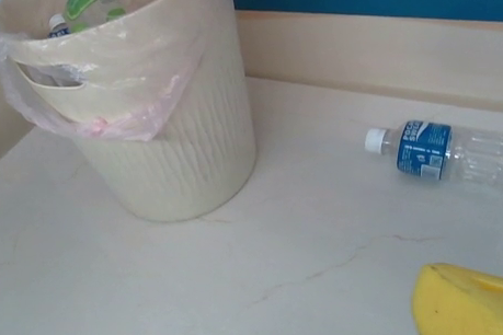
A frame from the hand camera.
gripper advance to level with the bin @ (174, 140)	33.2 cm
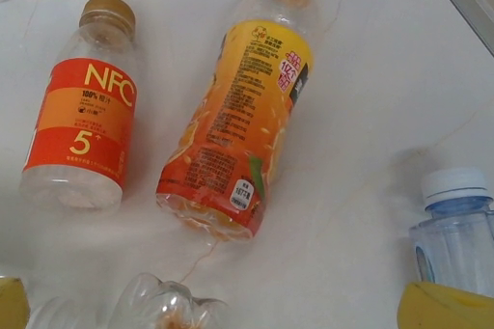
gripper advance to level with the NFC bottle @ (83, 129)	13.0 cm
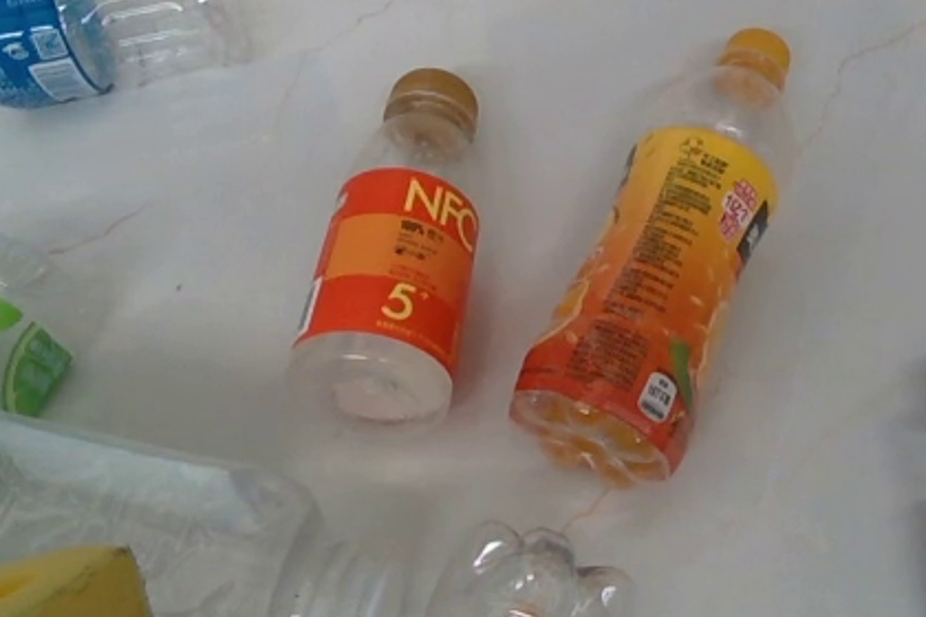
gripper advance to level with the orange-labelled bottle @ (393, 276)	20.1 cm
